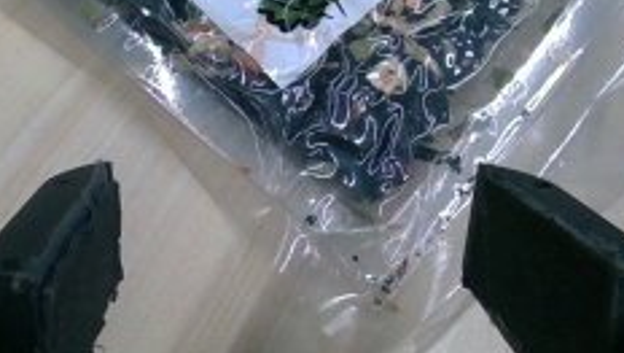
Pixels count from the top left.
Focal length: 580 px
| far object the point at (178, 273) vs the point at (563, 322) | the point at (178, 273) |
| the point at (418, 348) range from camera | 14.3 cm |
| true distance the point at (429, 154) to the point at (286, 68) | 4.4 cm |
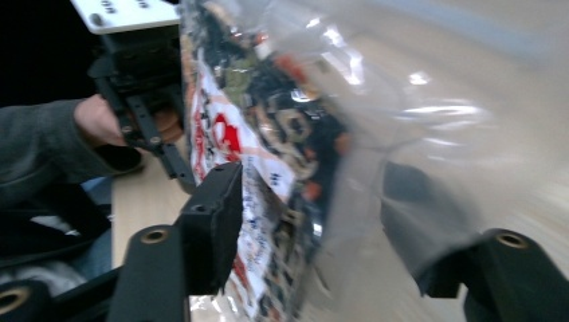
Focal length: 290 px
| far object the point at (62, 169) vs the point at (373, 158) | the point at (62, 169) |
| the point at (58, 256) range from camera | 43.4 cm |
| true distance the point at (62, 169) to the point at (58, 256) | 17.9 cm |
